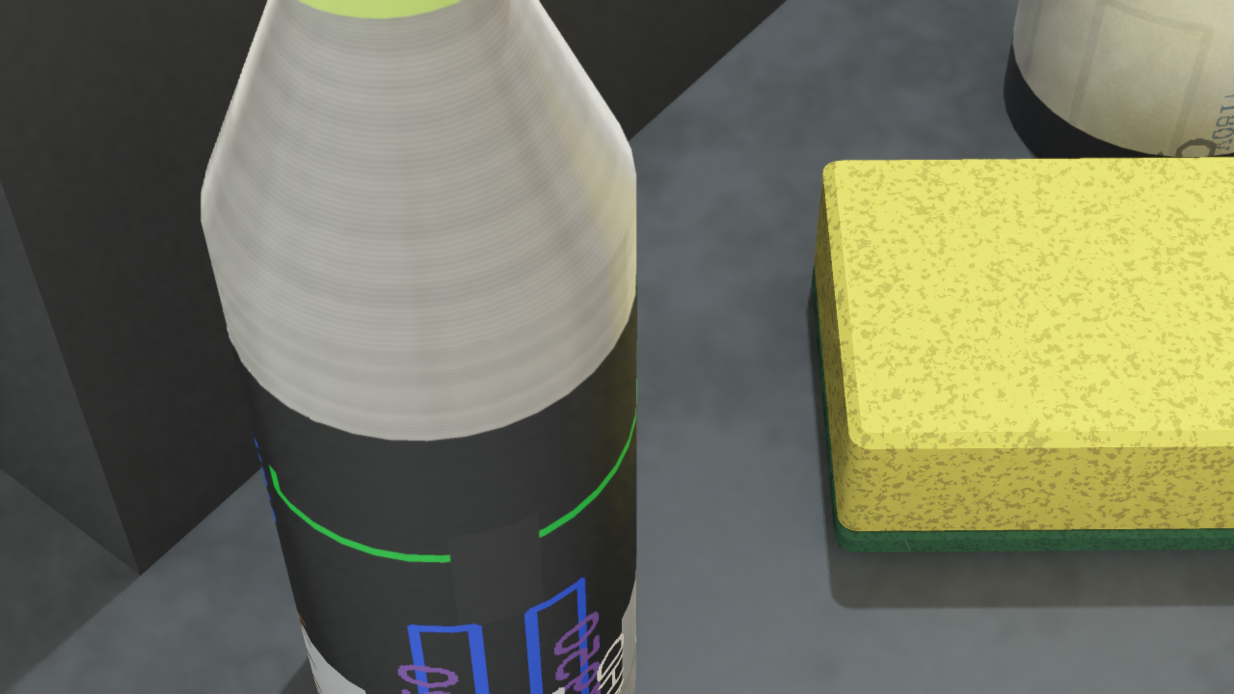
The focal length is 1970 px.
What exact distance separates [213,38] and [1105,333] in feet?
0.535

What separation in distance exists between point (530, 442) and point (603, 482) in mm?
25

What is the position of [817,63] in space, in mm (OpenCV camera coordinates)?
(46, -65, 448)

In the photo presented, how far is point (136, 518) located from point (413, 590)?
0.095 m

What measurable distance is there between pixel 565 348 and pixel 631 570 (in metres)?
0.074

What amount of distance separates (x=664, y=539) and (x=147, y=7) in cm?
13.9

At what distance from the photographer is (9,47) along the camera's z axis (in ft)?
0.886

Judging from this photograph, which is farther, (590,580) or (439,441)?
(590,580)

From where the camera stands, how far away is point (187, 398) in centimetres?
34.5

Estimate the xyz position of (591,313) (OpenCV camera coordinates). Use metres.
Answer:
(-0.003, -0.004, 0.246)

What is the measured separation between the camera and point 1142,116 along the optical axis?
15.78 inches

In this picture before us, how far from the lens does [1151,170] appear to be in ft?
1.236

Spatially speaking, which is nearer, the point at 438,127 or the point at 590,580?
the point at 438,127

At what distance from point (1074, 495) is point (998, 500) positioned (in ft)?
0.044

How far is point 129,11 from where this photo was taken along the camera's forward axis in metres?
0.286

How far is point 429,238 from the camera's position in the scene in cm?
22.8

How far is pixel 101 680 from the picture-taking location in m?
0.347

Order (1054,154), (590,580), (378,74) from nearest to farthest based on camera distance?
(378,74) → (590,580) → (1054,154)

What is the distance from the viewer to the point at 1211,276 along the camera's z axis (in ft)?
1.179

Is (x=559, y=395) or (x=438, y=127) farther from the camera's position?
(x=559, y=395)

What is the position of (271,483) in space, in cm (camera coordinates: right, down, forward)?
(-4.9, 1.9, 27.8)

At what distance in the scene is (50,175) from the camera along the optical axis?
289mm

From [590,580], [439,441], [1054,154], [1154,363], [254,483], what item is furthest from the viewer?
[1054,154]
